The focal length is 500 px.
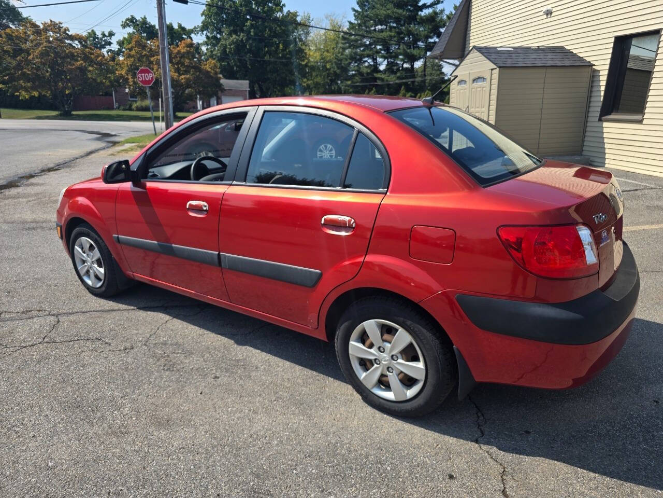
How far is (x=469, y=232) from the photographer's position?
7.55 ft

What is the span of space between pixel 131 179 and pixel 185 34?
72013 millimetres

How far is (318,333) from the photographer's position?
306cm

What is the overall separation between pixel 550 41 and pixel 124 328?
1300cm

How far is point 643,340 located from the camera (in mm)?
3488

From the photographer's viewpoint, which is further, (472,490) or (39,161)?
(39,161)

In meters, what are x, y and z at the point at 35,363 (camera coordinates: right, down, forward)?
(-2.01, 0.78, 3.39)

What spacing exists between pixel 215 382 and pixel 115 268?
1.75 metres

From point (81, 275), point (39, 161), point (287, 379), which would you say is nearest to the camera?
point (287, 379)

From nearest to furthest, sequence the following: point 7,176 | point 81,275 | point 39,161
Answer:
point 81,275
point 7,176
point 39,161

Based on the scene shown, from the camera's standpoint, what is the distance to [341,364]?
2930 mm

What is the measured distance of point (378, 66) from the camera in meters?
49.4

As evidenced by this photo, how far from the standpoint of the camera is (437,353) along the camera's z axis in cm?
251

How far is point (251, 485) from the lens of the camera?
2299 mm

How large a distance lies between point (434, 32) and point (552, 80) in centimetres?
3555

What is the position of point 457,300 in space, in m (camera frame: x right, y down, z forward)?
(0.60, 0.24, 2.36)

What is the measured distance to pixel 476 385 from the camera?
2.95 metres

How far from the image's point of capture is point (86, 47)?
46.4 m

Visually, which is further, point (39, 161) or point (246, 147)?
point (39, 161)

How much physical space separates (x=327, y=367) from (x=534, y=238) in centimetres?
169

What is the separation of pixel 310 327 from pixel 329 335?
0.43 feet

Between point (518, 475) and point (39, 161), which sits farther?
point (39, 161)

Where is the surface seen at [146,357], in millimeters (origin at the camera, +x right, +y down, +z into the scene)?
(-1285, 755, 3469)
